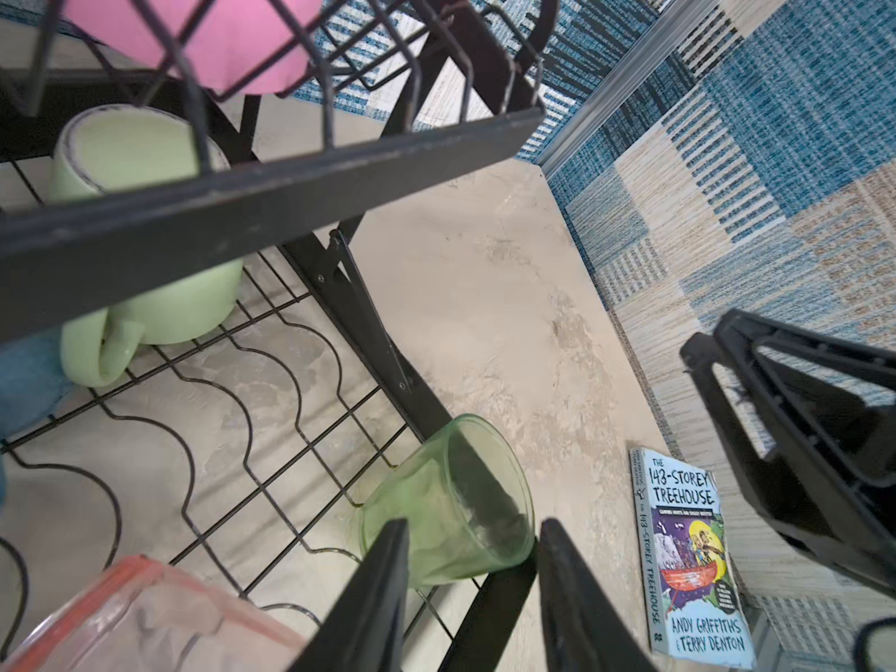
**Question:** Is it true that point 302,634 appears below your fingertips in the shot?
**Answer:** yes

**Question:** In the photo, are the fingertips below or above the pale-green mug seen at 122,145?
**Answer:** below

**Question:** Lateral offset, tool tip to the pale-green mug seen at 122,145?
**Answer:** left: 150 mm

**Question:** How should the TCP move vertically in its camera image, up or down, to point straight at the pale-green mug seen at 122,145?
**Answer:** up

